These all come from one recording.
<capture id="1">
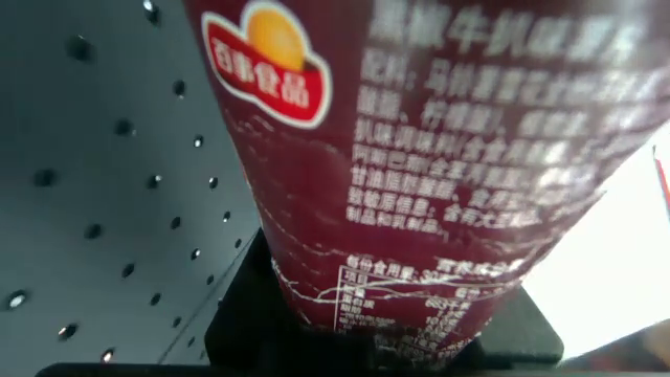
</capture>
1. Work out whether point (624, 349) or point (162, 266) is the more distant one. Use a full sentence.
Checking point (624, 349) against point (162, 266), the farther from the camera turns out to be point (624, 349).
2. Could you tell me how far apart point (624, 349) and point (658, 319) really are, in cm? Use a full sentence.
The real-world distance between point (624, 349) and point (658, 319) is approximately 4.3 cm.
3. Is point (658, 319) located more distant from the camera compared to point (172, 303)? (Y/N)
Y
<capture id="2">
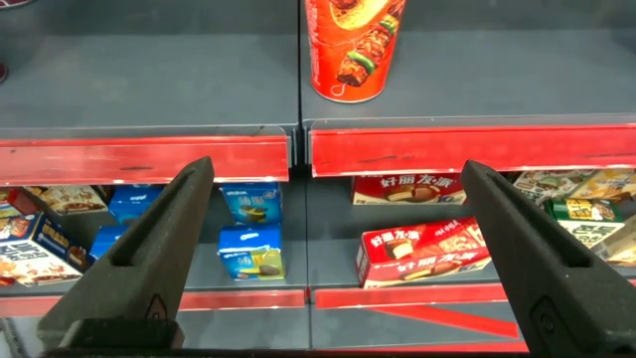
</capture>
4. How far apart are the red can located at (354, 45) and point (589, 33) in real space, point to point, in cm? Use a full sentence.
Between the red can located at (354, 45) and point (589, 33), the distance is 29.3 cm.
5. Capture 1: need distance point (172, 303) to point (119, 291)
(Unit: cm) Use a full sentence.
Point (119, 291) lies at a distance from point (172, 303) of about 3.2 cm.
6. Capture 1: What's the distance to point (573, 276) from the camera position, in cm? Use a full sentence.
In camera coordinates, point (573, 276) has a depth of 26.1 cm.
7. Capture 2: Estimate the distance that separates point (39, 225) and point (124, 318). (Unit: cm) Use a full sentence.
The Euclidean distance from point (39, 225) to point (124, 318) measures 59.6 cm.
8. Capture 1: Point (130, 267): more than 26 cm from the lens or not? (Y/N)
N
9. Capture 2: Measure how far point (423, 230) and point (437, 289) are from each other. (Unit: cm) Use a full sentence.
As the crow flies, point (423, 230) to point (437, 289) is 13.5 cm.
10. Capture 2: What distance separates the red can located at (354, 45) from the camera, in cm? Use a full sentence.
The range from the camera to the red can located at (354, 45) is 24.6 cm.
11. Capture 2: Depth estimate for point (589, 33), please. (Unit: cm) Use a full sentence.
The image puts point (589, 33) at a depth of 34.9 cm.
